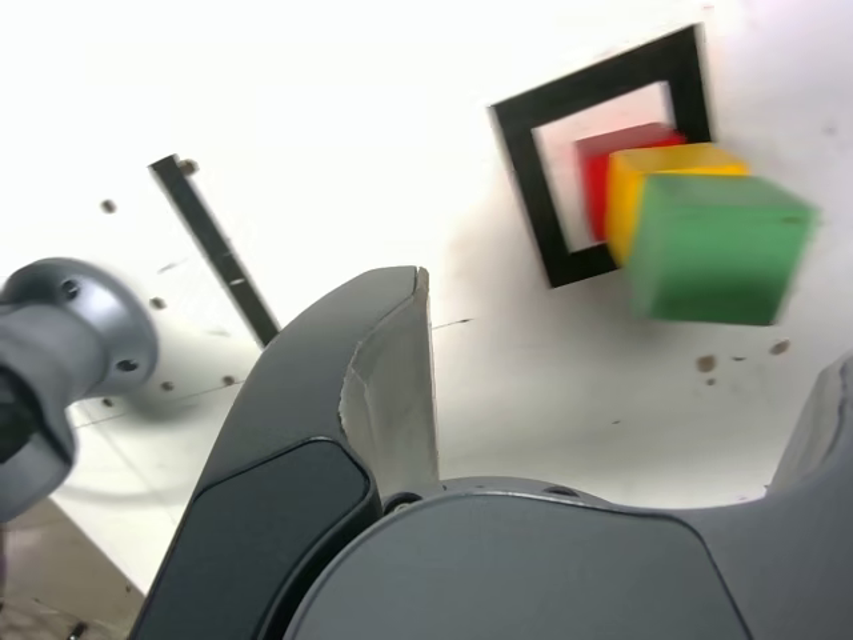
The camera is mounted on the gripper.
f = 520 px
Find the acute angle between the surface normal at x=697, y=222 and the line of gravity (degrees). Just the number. 4
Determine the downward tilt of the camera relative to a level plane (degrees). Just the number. 60
